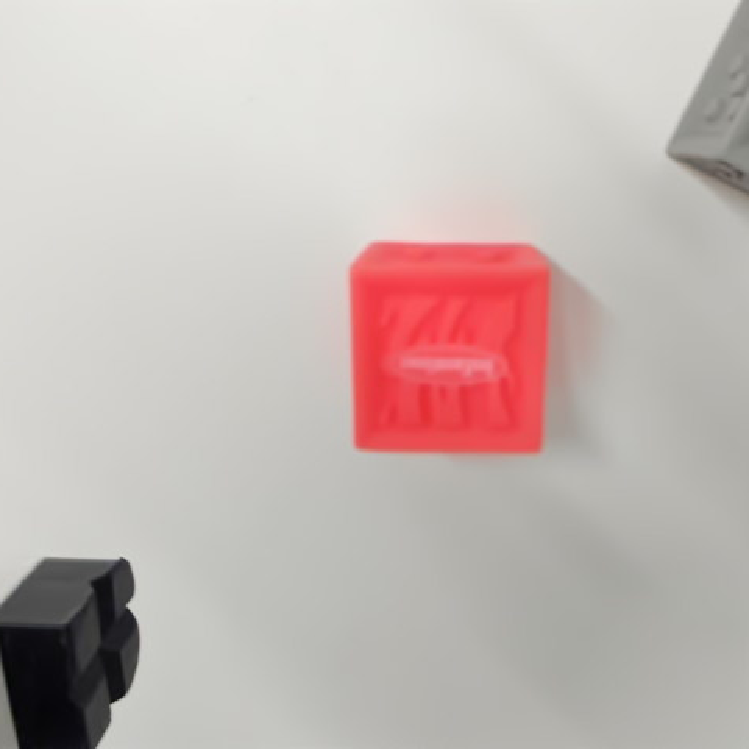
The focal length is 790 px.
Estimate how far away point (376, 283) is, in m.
0.210
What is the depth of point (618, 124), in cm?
25.0
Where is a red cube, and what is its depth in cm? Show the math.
Pixel: (450, 319)
Endpoints: (353, 347), (545, 347)
Size in pixels = 545 - 353 = 192 px
True size ≈ 5.2 cm
Depth = focal length * true size / size in pixels = 790 * 5.2 / 192 = 21.4 cm
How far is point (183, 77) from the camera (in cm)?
24.5
